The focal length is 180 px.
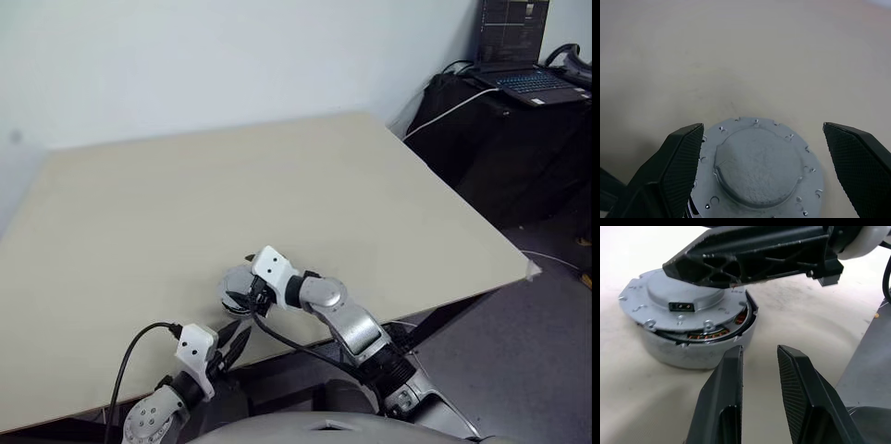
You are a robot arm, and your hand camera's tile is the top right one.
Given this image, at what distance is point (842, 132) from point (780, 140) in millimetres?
54

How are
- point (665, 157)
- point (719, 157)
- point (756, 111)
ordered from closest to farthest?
point (665, 157) → point (719, 157) → point (756, 111)

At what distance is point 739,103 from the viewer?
8.17 inches

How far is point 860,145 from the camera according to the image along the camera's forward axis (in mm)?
71

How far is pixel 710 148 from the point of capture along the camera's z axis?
0.129m

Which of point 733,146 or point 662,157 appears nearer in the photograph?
point 662,157

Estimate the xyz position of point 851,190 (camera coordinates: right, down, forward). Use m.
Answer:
(0.045, 0.034, 0.074)

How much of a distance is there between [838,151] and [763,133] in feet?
0.188

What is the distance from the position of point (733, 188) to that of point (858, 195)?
0.066 meters

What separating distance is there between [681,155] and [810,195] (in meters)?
0.092

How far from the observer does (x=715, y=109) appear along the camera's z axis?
0.651ft

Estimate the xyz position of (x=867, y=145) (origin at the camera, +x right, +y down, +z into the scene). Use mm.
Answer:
(48, 14, 69)

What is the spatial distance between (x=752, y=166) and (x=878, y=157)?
0.235 ft

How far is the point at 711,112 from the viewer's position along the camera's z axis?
196mm

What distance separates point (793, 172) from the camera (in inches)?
4.65

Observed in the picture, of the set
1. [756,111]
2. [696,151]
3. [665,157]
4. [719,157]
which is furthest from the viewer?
[756,111]

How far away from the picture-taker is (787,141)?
133 mm

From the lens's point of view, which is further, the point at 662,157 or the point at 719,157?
the point at 719,157

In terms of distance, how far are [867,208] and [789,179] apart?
53 millimetres

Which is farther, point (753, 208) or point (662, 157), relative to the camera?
point (753, 208)

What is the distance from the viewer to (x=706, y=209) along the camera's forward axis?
10.6 centimetres

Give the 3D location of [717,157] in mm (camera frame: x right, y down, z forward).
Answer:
(-18, 33, 122)

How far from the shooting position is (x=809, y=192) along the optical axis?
0.386 feet
